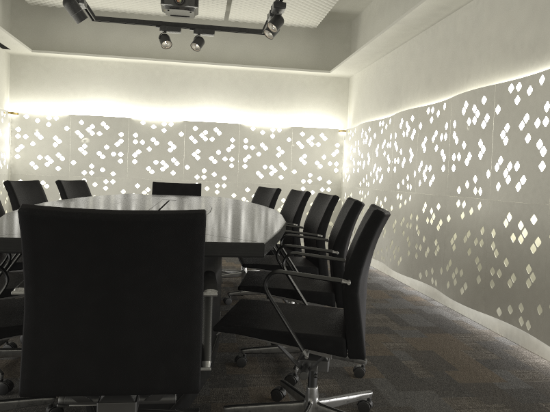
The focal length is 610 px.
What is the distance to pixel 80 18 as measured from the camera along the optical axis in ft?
14.4

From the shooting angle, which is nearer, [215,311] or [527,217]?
[215,311]

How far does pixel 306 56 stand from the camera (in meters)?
6.94

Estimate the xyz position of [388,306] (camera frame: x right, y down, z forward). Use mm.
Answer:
(759, 674, 4038)

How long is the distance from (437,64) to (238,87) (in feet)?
9.72

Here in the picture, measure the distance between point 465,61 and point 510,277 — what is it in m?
1.54

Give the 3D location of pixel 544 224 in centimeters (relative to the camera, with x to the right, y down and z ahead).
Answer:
(128, 9, 284)

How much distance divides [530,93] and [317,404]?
2064mm

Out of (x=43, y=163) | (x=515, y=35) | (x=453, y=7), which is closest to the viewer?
(x=515, y=35)

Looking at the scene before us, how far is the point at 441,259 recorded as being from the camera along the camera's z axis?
159 inches

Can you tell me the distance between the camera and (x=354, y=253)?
5.81ft

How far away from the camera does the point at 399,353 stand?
2.94m

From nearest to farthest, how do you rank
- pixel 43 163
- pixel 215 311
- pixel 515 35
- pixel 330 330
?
1. pixel 330 330
2. pixel 215 311
3. pixel 515 35
4. pixel 43 163

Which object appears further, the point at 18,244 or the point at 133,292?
the point at 18,244

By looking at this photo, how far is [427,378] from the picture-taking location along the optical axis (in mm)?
2575

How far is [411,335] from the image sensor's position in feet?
10.8

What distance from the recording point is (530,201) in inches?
116

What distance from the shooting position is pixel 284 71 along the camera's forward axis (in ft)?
22.2

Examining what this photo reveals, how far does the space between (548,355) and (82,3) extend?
3772 millimetres

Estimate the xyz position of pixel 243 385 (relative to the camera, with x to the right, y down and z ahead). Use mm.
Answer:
(-126, 718, 2432)

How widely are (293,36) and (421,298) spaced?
12.3 ft

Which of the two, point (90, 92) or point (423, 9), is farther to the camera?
point (90, 92)

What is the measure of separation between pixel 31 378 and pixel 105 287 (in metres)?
0.27
